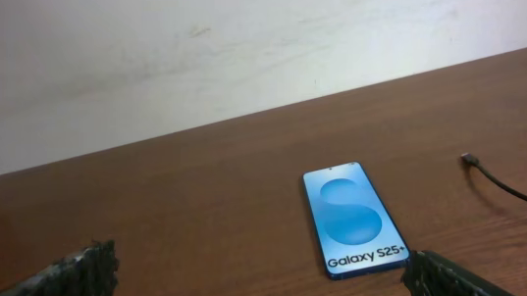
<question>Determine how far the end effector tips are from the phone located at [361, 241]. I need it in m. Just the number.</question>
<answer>0.229</answer>
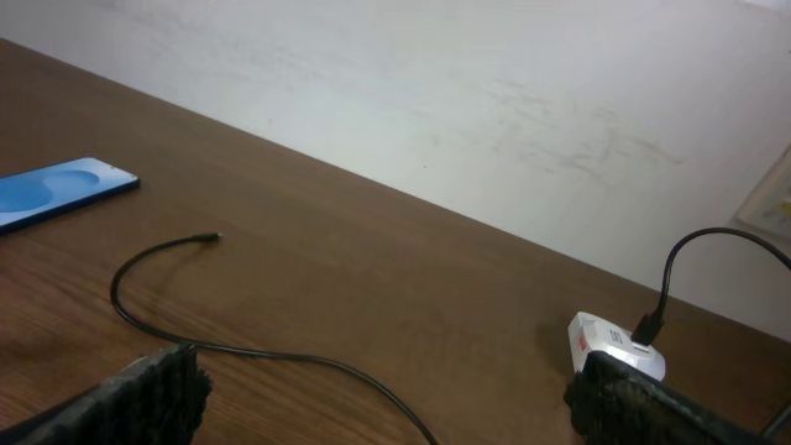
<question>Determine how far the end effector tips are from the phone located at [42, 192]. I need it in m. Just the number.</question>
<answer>0.442</answer>
